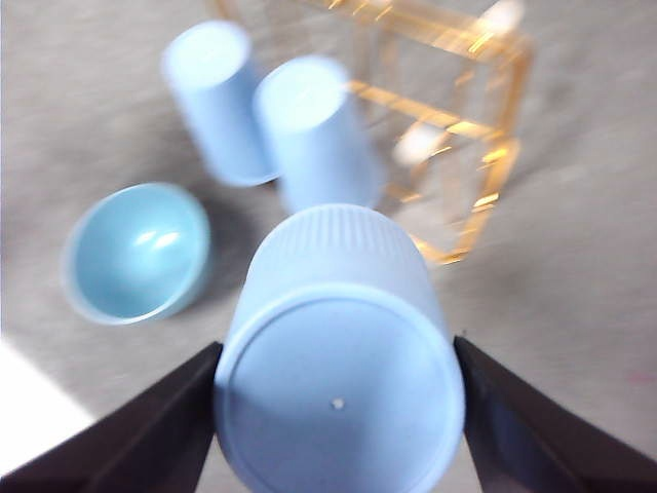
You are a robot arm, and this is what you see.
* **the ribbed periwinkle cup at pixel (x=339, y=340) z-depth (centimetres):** 9.7
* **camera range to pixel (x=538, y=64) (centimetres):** 43.8
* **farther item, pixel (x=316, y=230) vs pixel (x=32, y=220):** pixel (x=32, y=220)
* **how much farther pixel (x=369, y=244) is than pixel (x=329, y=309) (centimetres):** 2.1
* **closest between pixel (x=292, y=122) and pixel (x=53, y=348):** pixel (x=292, y=122)
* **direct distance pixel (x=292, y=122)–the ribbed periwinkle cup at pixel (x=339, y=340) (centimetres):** 21.1
